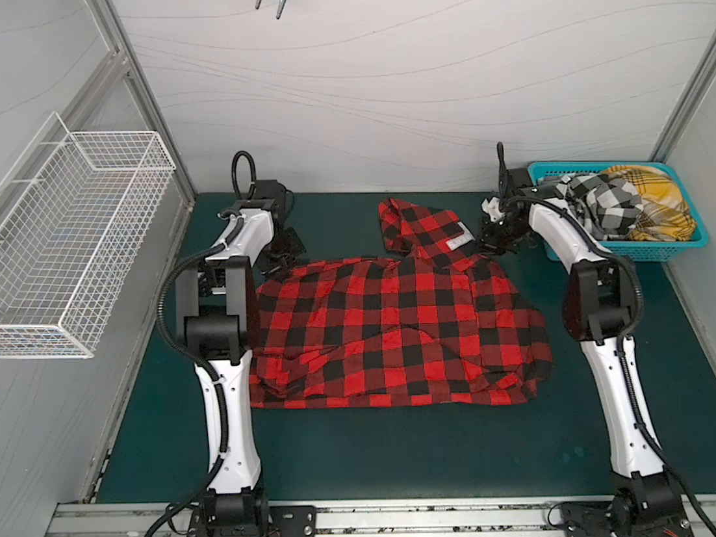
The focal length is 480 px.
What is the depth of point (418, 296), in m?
1.043
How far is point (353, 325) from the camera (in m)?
0.989
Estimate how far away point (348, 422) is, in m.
0.862
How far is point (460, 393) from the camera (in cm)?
88.6
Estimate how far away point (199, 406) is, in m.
0.637
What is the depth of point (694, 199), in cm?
108.8
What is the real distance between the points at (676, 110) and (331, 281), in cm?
87.6
